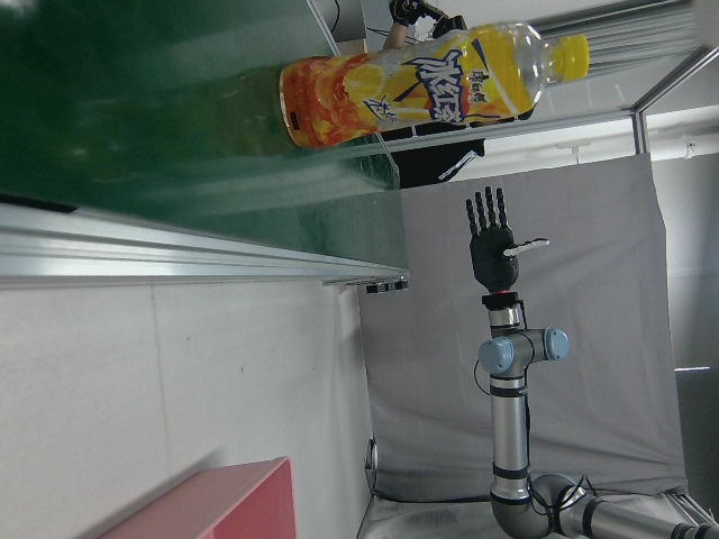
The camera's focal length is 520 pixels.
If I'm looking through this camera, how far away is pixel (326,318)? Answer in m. 1.246 m
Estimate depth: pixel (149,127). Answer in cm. 20.0 cm
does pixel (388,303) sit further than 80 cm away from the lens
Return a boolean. true
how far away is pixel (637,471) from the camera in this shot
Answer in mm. 1532 mm
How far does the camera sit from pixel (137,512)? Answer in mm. 484 mm
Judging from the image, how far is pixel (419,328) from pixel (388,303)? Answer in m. 0.125 m
